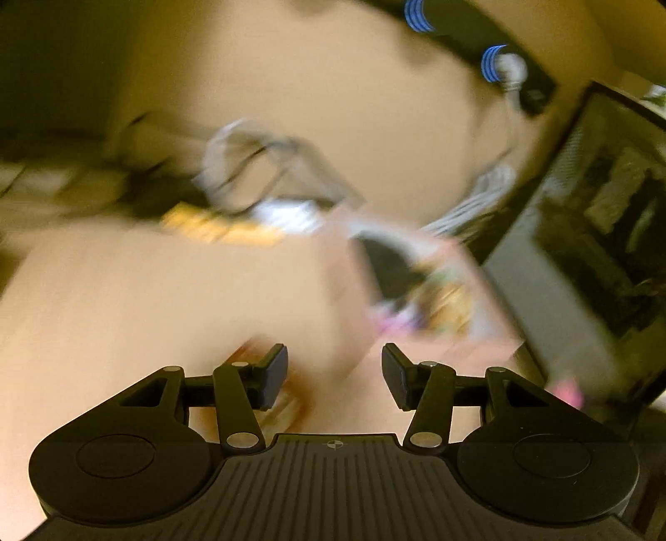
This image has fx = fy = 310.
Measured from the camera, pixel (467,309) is 32.5 cm away.
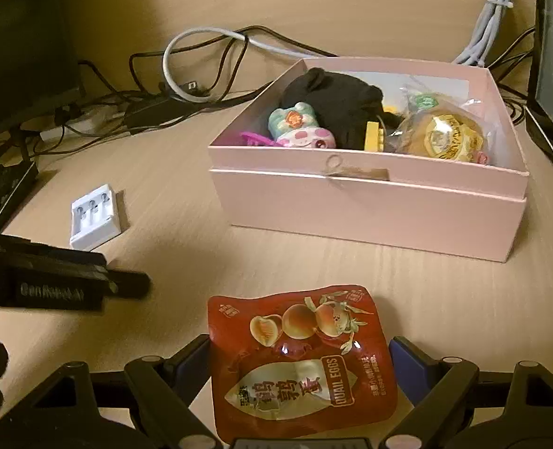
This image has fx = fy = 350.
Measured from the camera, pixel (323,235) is 22.8 cm away.
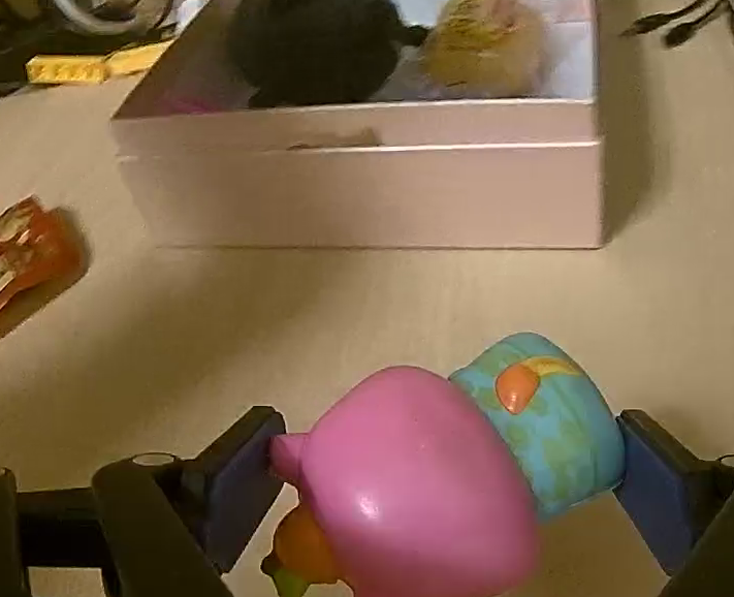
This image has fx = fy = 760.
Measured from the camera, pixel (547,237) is 28.1 cm away.
